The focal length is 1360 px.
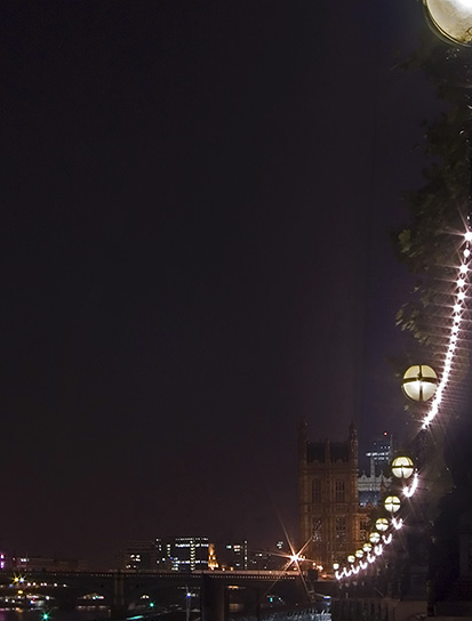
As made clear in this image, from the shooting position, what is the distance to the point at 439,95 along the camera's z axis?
14858 mm

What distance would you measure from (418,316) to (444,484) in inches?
224

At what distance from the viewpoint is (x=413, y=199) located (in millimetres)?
21559

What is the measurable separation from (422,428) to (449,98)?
31.4ft

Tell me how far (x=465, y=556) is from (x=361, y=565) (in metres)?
55.2

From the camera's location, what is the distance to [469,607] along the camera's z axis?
8008mm

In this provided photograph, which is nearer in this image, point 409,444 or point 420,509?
point 420,509

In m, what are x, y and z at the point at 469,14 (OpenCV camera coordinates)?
(1.13, -1.44, 6.61)

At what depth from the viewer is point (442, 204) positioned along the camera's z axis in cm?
2079

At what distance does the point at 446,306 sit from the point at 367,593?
104 ft

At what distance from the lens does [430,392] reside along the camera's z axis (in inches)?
742

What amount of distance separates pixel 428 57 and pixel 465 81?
29.9 ft

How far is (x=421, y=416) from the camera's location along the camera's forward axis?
77.0 feet

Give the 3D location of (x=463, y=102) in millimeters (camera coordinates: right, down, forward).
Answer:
(1493, -1369, 8945)

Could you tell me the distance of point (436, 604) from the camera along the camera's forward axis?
8212mm

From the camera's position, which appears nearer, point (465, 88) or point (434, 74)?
point (465, 88)

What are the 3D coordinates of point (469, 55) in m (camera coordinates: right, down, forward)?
(1.23, -1.35, 7.20)

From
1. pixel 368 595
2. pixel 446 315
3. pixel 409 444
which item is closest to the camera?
pixel 446 315

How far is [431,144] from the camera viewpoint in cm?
1993

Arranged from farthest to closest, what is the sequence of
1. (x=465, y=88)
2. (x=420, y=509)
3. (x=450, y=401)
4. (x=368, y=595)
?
1. (x=368, y=595)
2. (x=420, y=509)
3. (x=450, y=401)
4. (x=465, y=88)

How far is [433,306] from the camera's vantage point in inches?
856

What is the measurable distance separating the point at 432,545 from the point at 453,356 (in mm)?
7964

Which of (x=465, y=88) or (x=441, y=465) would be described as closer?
(x=465, y=88)
